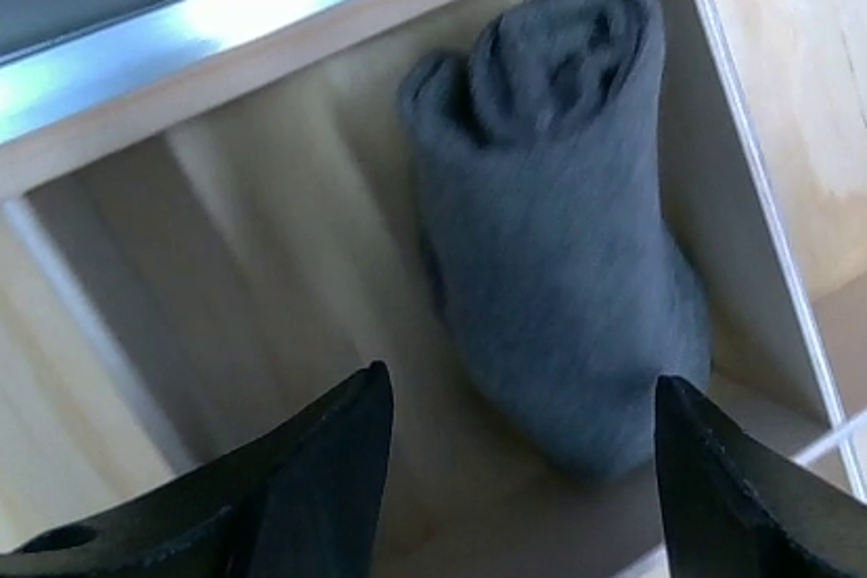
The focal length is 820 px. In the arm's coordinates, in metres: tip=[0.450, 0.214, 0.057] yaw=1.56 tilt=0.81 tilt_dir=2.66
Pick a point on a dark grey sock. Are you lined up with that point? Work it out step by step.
Dark grey sock: at (572, 302)
Where the gripper would land, going straight down: (515, 385)
Offset right in the picture ≈ 0.009 m
Offset up in the picture ≈ 0.016 m
Picture right, in the arm's axes = (cos(yaw), sin(yaw)) = (cos(1.56), sin(1.56)) = (0.011, 1.000)
Picture up, in the arm's axes = (-sin(yaw), cos(yaw)) = (-1.000, 0.011)
Move = offset right × picture right + offset up × picture up = 0.009 × (0.011, 1.000) + 0.016 × (-1.000, 0.011) = (-0.016, 0.009) m
Target = tip + move = (0.450, 0.214) + (-0.016, 0.009) = (0.434, 0.223) m
Distance to move = √((-0.016)² + 0.009²) = 0.018 m
Lined up (within 0.02 m)? 0.018 < 0.02, so yes
